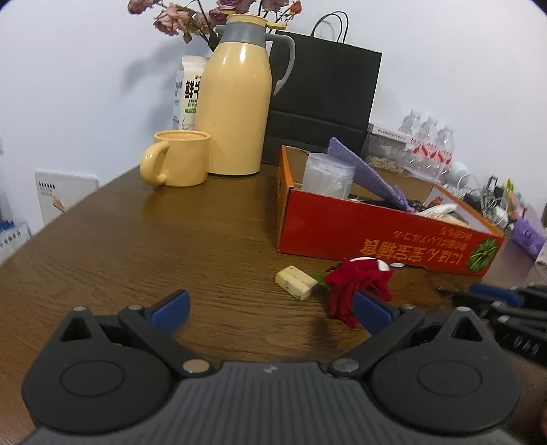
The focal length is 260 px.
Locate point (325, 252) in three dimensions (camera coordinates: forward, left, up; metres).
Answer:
(0.260, -0.055, -0.024)

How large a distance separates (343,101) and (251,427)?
0.60 meters

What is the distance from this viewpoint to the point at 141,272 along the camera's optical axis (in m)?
0.20

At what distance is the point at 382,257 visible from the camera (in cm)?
26.3

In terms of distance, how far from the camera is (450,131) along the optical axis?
581 mm

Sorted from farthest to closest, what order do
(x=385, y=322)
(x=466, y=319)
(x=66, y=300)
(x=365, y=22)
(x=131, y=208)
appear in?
1. (x=365, y=22)
2. (x=131, y=208)
3. (x=66, y=300)
4. (x=385, y=322)
5. (x=466, y=319)

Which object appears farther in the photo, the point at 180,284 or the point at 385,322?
the point at 180,284

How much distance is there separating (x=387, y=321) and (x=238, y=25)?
48.5cm

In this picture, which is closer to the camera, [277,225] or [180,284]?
[180,284]

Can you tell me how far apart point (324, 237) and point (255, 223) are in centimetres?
9.7

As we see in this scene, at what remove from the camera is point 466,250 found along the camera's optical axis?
0.847 ft

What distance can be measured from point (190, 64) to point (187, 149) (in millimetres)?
250

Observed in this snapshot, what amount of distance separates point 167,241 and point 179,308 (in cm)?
14.6

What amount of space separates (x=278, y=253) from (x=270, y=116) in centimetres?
39.3

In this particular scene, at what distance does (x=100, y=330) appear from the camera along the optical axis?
0.07m

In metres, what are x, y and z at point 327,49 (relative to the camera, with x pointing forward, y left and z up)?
(0.465, -0.125, 0.404)

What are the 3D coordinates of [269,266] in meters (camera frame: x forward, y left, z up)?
(0.242, 0.002, -0.036)

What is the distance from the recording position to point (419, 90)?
0.57 metres

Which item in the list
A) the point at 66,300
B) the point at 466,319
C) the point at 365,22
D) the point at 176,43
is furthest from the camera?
the point at 176,43

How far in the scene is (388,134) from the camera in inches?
19.42

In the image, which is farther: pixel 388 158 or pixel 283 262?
pixel 388 158

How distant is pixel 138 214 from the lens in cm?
28.6

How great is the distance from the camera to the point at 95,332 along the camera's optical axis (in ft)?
0.22
